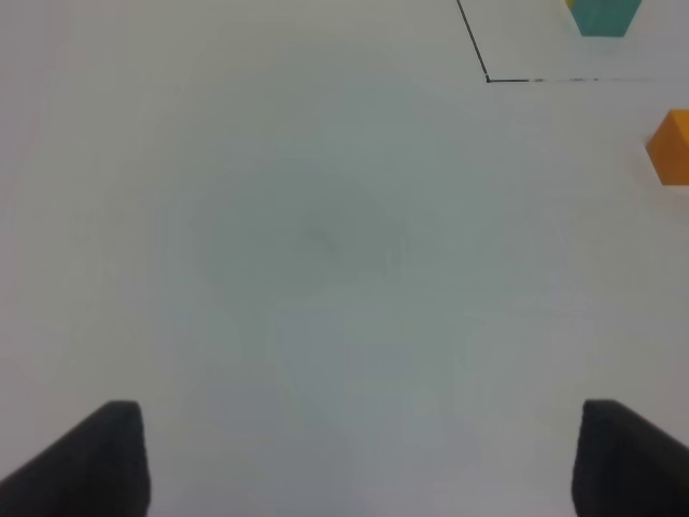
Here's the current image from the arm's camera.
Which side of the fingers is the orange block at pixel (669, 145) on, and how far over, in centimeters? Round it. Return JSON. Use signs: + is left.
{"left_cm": -23}
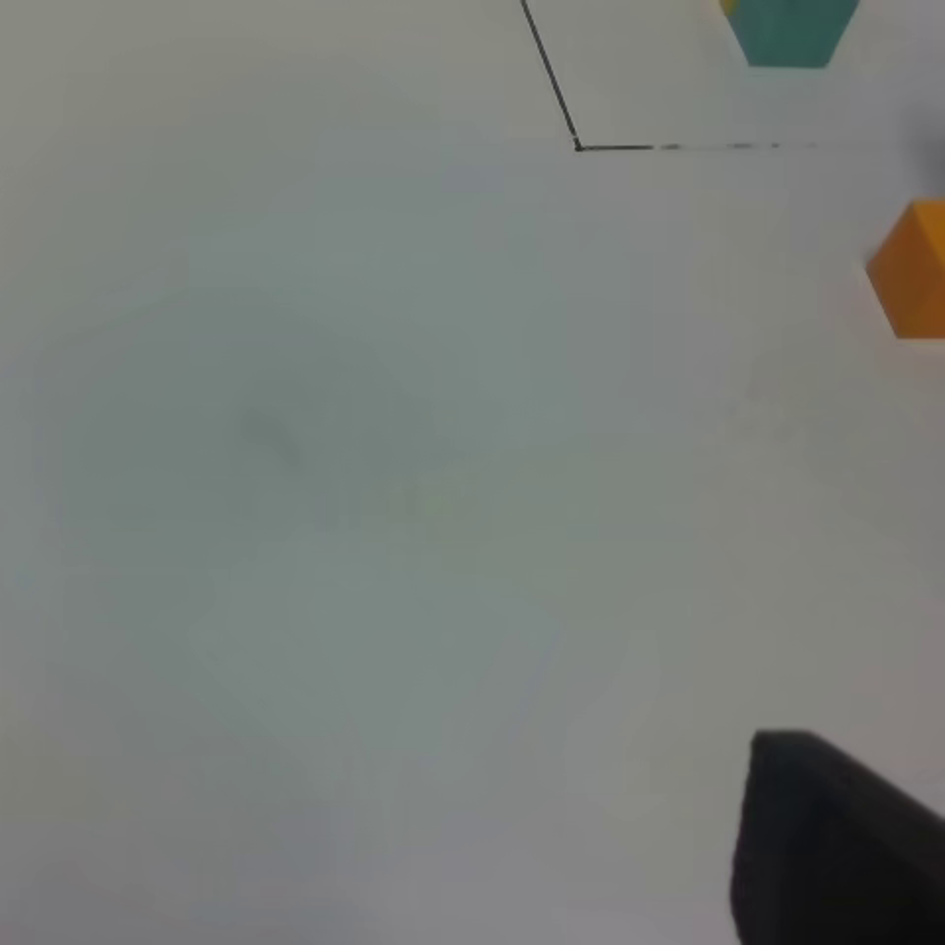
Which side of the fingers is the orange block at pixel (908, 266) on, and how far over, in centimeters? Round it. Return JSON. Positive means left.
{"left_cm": -23}
